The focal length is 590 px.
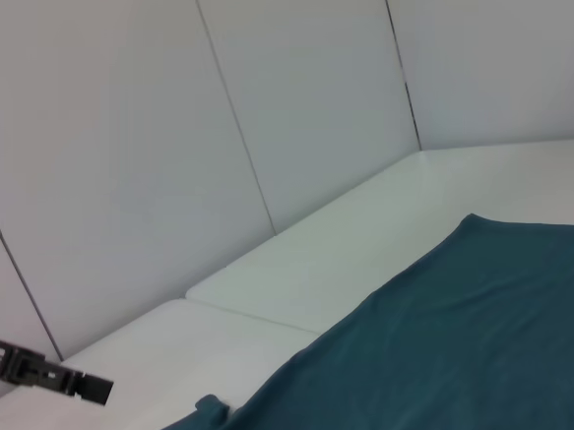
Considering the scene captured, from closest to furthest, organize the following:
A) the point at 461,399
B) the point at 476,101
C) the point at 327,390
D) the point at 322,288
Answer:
the point at 461,399 → the point at 327,390 → the point at 322,288 → the point at 476,101

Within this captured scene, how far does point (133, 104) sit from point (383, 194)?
432mm

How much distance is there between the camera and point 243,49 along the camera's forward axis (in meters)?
0.952

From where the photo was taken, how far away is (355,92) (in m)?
1.103

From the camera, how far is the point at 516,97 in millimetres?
1005

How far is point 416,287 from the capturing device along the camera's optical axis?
25.78 inches

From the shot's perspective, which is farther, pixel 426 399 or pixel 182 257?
pixel 182 257

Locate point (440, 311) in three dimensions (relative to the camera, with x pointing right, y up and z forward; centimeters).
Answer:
(15.3, -9.6, 59.2)

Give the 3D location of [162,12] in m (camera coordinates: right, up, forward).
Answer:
(-0.177, 0.289, 0.864)

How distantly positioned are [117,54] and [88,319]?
14.55 inches

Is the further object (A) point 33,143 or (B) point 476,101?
(B) point 476,101

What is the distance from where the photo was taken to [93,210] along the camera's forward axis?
2.737 ft

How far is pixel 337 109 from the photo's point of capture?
108.2cm

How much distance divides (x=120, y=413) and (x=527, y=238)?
1.586 feet

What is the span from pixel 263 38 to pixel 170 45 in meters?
0.166

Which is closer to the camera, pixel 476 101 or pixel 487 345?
pixel 487 345

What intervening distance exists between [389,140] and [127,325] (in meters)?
0.609

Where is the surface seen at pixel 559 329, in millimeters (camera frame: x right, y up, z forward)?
(230, -96, 504)

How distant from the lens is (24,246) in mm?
785

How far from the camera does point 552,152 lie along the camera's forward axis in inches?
36.82

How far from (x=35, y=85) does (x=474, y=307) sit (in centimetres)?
59.5

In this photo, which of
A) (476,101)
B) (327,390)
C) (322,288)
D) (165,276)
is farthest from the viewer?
(476,101)

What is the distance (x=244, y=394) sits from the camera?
0.577 metres
